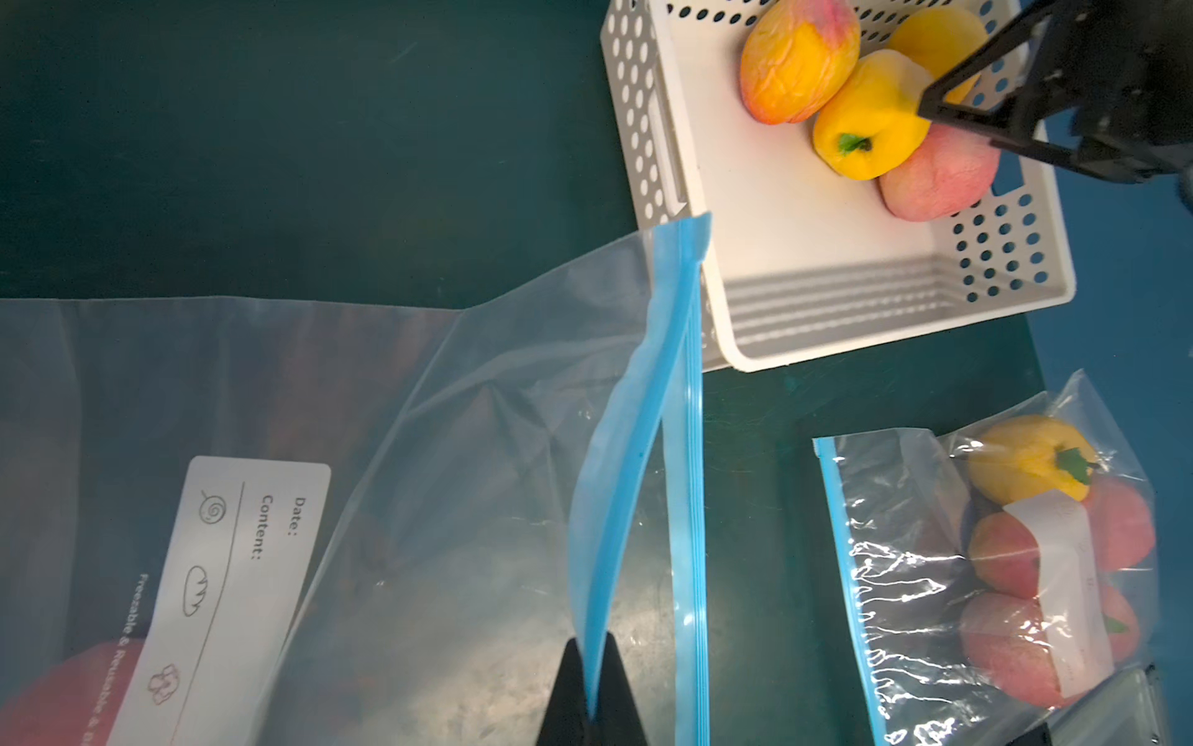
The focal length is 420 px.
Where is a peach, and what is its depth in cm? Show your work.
Location: (942, 179)
Edges: (914, 151), (969, 205)
Apparent size = sqrt((969 - 914)^2 + (205 - 151)^2) = 77 px
Real size ≈ 6.1 cm
Depth = focal length * real size / apparent size = 420 * 6.1 / 77 = 33.3 cm
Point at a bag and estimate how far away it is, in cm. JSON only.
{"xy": [996, 532], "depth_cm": 31.4}
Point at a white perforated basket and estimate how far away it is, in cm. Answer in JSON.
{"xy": [826, 278], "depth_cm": 34.1}
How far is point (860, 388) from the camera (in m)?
0.35
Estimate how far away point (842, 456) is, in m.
0.31
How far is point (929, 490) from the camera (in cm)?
32.1
